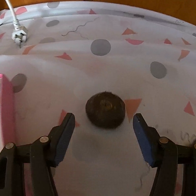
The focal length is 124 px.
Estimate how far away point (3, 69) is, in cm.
14.7
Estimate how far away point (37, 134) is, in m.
0.116
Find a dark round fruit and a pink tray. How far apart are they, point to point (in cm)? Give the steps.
Dark round fruit: at (105, 110), depth ~ 12.4 cm
Pink tray: at (6, 101), depth ~ 11.1 cm
Gap in the image plane ~ 11.5 cm
Depth gap = 12.4 - 11.1 = 1.3 cm
Distance = sqrt(gap in the image plane**2 + depth gap**2) = sqrt(11.5**2 + 1.3**2) = 11.6 cm
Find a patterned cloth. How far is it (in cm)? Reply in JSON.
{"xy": [144, 55], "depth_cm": 19.2}
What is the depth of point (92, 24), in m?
0.228
